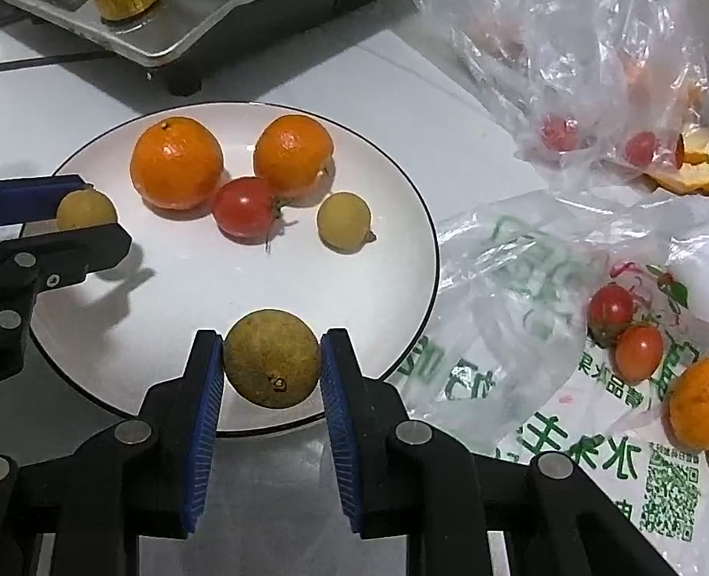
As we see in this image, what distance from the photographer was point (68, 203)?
0.154m

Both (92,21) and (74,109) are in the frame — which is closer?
(92,21)

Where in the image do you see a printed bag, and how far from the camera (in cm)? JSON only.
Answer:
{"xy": [622, 408], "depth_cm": 20.1}

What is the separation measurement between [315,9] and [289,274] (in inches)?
9.67

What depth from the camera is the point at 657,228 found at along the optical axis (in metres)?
0.178

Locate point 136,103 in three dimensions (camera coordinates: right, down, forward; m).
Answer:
(-0.143, -0.120, 0.270)

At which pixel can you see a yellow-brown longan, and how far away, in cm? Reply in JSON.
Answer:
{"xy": [86, 210], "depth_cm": 15.4}

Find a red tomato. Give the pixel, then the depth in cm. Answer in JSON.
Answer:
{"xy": [244, 209], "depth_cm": 19.5}

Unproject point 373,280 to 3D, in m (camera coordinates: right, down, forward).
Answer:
(0.008, -0.003, 0.208)

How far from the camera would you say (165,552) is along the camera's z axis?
0.437 feet

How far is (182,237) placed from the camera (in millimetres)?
205

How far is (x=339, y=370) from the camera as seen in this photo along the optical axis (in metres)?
0.105

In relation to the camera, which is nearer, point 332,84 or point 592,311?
point 592,311

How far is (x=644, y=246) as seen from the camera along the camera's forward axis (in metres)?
0.182

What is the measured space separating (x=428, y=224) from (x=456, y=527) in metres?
0.153

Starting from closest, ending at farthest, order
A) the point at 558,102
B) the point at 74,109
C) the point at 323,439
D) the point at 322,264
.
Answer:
the point at 323,439, the point at 322,264, the point at 74,109, the point at 558,102

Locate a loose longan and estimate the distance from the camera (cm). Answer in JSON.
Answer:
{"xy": [343, 220], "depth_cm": 20.4}

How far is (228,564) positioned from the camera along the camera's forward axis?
0.136m

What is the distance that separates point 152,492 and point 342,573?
103 mm

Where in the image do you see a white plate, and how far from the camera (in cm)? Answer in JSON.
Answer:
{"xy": [201, 285], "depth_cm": 19.3}

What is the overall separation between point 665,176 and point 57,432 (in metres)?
0.399

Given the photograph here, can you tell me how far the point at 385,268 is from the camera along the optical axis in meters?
0.208

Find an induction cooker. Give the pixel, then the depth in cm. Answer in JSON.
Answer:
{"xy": [201, 17], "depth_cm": 20.8}
